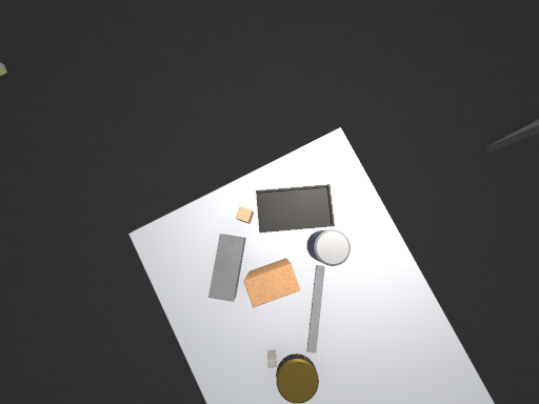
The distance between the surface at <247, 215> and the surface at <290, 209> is 11 centimeters.
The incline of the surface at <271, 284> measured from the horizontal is 0°.
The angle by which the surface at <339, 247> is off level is 0°.
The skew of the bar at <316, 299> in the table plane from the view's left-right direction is 83°.
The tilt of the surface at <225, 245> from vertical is 90°.
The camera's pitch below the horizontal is 84°.
